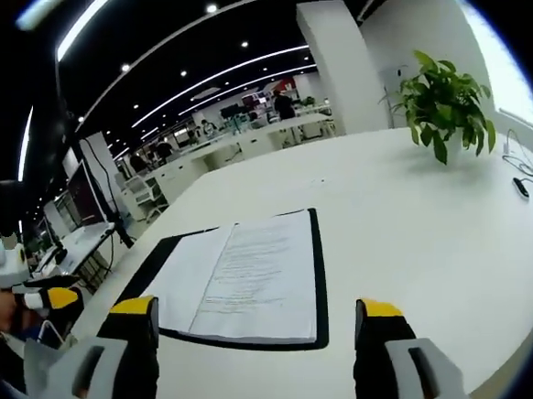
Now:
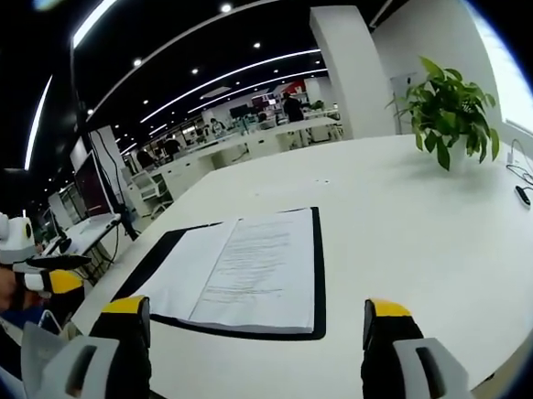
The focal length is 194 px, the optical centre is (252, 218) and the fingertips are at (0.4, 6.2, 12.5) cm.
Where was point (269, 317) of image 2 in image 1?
[271, 328]
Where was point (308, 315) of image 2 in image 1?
[310, 324]
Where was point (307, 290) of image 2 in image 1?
[308, 298]
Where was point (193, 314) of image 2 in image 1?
[193, 326]
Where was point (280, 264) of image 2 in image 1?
[280, 272]
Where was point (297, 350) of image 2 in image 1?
[299, 361]
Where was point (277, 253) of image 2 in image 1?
[275, 259]
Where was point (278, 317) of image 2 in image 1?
[280, 327]
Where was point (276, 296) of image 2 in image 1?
[277, 306]
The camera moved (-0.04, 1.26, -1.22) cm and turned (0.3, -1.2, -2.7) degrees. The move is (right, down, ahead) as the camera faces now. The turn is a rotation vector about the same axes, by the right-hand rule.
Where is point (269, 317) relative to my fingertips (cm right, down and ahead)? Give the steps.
Match in image 1: (271, 328)
Lens distortion: too large to triangulate
Depth ≈ 22.7 cm
Right of the camera ≈ 2.2 cm
Down from the camera ≈ 12.8 cm
Offset = (right, down, depth) - fingertips = (2.2, 12.8, 22.7) - (0.4, 6.2, 12.5) = (1.8, 6.6, 10.2) cm
Between the fingers? no
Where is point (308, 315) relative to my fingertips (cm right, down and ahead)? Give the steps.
Match in image 1: (310, 324)
Lens distortion: too large to triangulate
Depth ≈ 21.3 cm
Right of the camera ≈ 6.9 cm
Down from the camera ≈ 12.0 cm
Offset = (right, down, depth) - fingertips = (6.9, 12.0, 21.3) - (0.4, 6.2, 12.5) = (6.5, 5.8, 8.8) cm
Between the fingers? no
